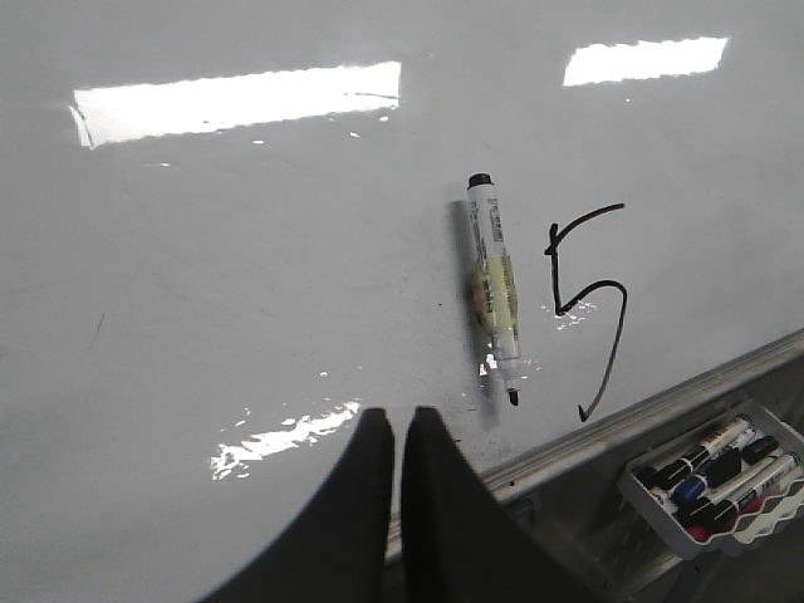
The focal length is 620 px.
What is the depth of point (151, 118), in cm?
27.6
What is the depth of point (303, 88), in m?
0.310
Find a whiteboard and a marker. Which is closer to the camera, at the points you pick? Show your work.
Whiteboard: at (233, 251), depth ≈ 28.7 cm
Marker: at (495, 292), depth ≈ 32.8 cm
Compare the depths: 28.7 < 32.8
Answer: whiteboard
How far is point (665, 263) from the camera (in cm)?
41.5
